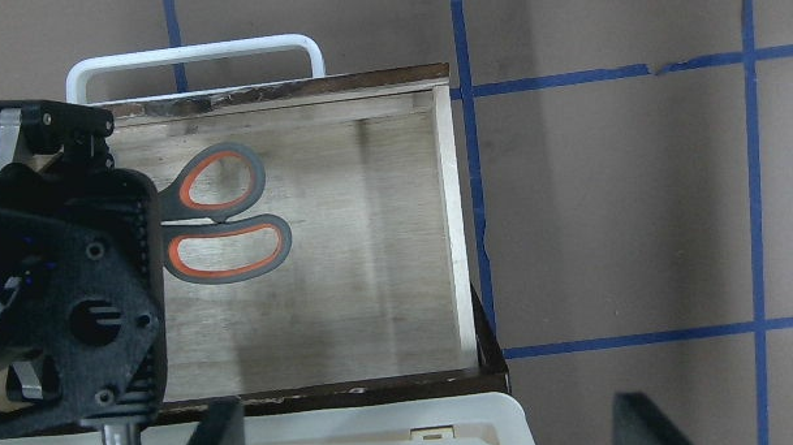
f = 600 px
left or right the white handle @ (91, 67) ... left
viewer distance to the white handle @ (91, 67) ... 15 in
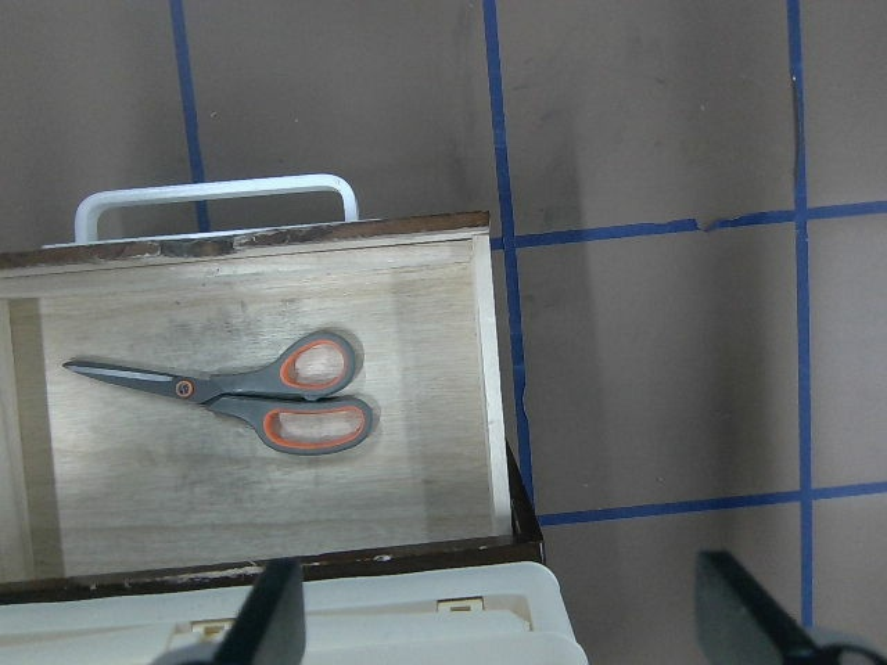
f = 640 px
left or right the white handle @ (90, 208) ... left
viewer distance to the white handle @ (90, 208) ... 15 in
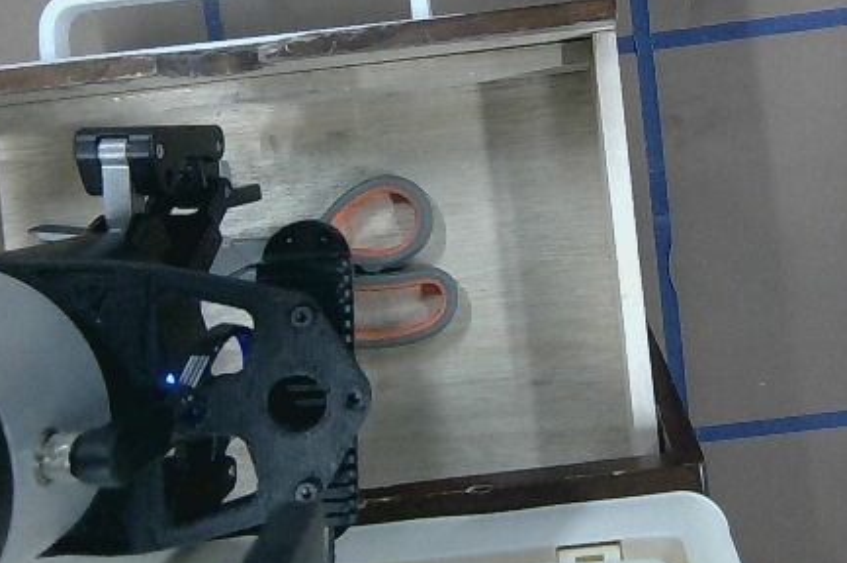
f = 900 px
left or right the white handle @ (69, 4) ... left
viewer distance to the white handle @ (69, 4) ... 15 in
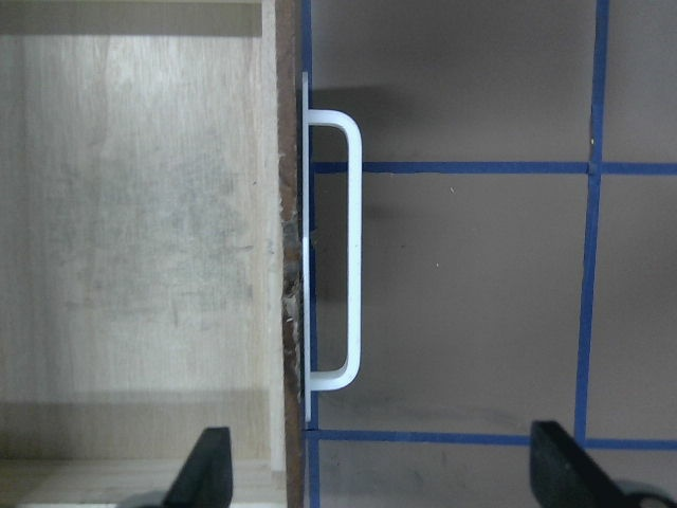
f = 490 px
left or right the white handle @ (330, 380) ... left
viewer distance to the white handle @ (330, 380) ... 12 in
